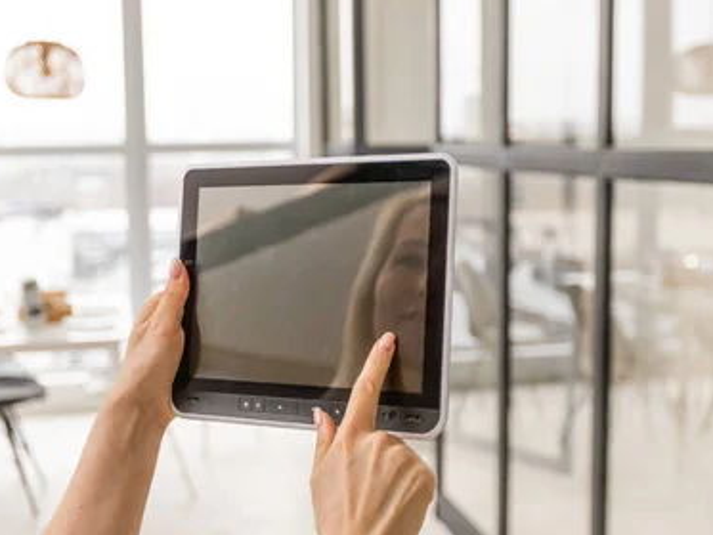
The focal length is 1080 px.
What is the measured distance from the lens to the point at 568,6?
2.99 meters

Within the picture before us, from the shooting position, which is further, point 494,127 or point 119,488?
point 494,127

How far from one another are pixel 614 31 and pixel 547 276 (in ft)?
2.79

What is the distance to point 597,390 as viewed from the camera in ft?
9.04

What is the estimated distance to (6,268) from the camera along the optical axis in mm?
5744

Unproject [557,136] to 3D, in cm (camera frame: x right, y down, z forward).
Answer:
(57, -37, 312)

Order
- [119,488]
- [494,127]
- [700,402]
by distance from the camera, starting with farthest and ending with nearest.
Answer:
[494,127], [700,402], [119,488]

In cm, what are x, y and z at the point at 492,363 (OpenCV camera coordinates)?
(47, 33, 374)

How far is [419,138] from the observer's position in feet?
14.6

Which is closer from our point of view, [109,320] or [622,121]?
[622,121]

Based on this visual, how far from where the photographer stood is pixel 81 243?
587cm

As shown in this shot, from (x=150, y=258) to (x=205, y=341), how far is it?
15.8 feet

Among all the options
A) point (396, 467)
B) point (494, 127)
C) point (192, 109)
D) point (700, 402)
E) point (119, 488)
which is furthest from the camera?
point (192, 109)

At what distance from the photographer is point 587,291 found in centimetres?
305

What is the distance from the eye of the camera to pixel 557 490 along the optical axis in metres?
3.18

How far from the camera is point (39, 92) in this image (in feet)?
14.1

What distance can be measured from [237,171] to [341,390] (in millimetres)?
304

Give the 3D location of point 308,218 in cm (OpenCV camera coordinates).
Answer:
(-5, -5, 121)

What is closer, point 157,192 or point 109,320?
point 109,320

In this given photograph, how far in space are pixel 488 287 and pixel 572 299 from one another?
0.62 meters

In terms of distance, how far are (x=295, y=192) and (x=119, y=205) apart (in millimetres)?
4824

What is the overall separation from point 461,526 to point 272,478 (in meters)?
1.04

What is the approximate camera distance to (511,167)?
3.29 meters
